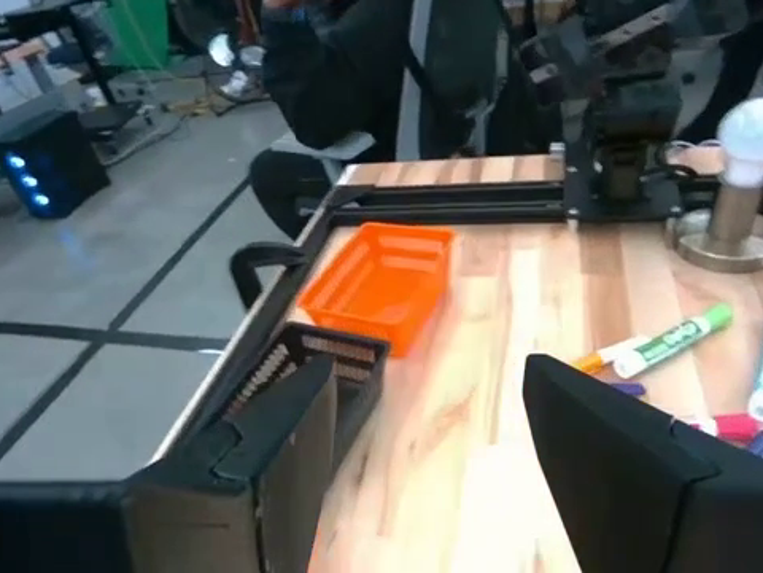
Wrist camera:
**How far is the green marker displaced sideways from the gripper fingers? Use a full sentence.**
Measured sideways from the fingers, the position of the green marker is 19.7 centimetres to the right.

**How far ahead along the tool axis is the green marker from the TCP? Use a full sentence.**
The gripper's remaining advance to be level with the green marker is 28.1 centimetres.

